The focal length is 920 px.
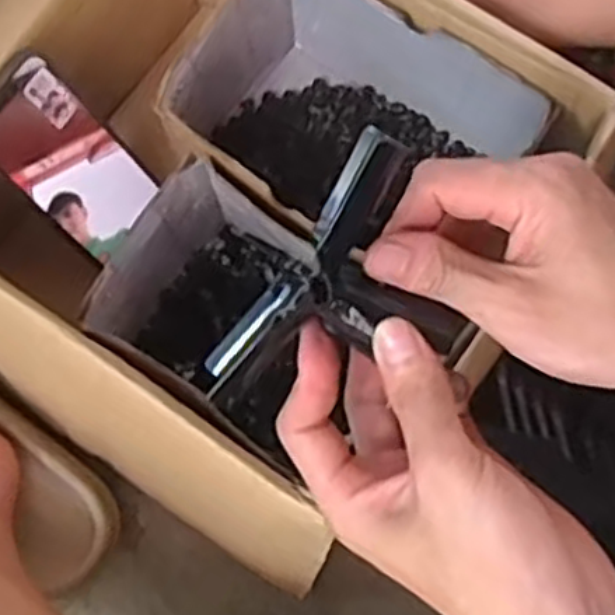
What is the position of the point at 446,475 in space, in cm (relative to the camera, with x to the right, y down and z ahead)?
(4.7, 5.7, 31.5)

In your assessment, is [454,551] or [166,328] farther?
[166,328]

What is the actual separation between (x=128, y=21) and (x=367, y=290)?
35.5 cm

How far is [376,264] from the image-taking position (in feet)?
1.12

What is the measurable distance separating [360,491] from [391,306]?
0.233 ft

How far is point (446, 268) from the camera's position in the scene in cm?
34.4

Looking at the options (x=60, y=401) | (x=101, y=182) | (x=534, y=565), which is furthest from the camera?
(x=101, y=182)

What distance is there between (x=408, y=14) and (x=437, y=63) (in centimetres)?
3.8

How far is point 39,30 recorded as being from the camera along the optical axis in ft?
1.83

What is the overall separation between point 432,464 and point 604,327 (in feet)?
0.26

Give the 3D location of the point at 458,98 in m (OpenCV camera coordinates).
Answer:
(0.100, -0.138, 0.614)

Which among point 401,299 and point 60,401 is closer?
point 401,299

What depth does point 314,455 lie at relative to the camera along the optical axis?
354 millimetres

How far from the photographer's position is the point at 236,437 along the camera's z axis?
0.49m

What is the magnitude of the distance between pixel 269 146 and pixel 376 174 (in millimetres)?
294

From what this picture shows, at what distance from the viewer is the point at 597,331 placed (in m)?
0.33

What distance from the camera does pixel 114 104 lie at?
0.65 metres

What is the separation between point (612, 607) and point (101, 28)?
1.529 feet

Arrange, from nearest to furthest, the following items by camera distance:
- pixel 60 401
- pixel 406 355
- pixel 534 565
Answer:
pixel 534 565 < pixel 406 355 < pixel 60 401

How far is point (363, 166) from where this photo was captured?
358 millimetres

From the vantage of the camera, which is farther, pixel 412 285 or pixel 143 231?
pixel 143 231

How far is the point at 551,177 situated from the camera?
1.108 feet

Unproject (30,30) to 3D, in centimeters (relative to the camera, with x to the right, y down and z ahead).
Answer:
(-16.8, -16.8, 55.6)
